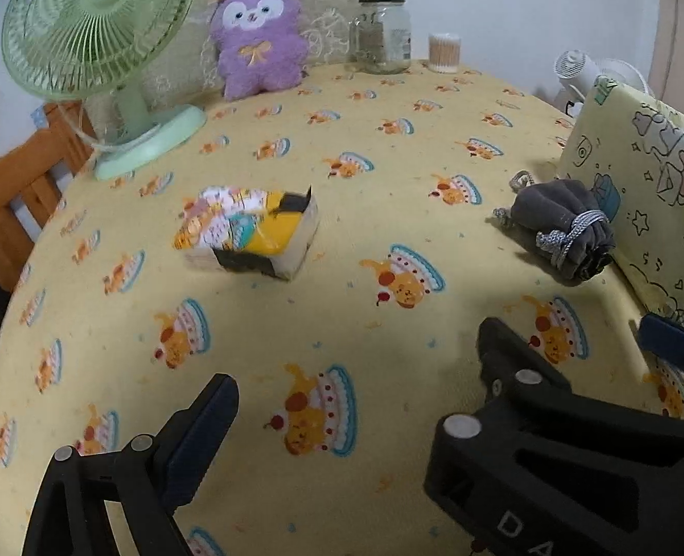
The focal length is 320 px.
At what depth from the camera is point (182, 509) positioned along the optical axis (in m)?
0.089

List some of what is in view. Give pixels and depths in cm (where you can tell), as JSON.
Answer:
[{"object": "desk", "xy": [355, 146], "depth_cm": 25.0}, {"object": "green fan", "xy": [97, 28]}, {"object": "purple plush toy", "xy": [259, 35], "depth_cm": 34.0}, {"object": "grey drawstring pouch", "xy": [564, 228], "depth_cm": 12.8}, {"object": "yellow gift bag", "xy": [673, 217]}, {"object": "small soft colourful pack", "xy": [252, 231], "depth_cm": 15.1}]

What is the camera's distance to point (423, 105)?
316 mm

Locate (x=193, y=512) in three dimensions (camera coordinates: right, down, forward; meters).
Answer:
(-0.060, 0.091, 0.089)

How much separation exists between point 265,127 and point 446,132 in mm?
186

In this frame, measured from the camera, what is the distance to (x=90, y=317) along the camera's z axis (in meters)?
0.158

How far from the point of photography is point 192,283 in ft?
0.545

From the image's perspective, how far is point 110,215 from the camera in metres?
0.236

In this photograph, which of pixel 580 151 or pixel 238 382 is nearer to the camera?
pixel 238 382

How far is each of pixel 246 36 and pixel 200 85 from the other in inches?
6.20

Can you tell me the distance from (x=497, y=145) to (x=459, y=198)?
10.4 cm

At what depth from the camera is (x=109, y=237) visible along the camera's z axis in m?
0.211

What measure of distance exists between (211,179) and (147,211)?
6.2 cm

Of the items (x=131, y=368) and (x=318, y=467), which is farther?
(x=131, y=368)

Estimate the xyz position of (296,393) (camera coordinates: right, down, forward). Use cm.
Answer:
(-1.9, 4.6, 12.1)

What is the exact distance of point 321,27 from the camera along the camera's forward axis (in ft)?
1.408

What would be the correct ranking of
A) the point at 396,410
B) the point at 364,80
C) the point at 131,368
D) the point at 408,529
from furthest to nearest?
the point at 364,80
the point at 131,368
the point at 396,410
the point at 408,529

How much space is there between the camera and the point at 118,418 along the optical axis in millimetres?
115
